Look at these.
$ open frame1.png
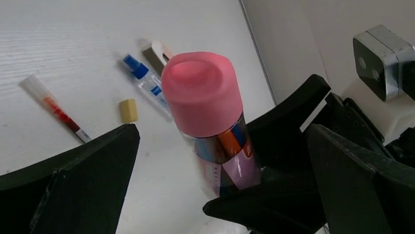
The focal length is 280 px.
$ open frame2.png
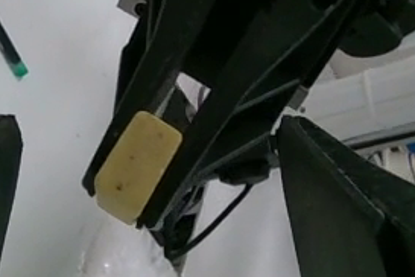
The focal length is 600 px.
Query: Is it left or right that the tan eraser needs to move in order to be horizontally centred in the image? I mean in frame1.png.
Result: Right
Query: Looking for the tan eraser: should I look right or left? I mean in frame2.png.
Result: Left
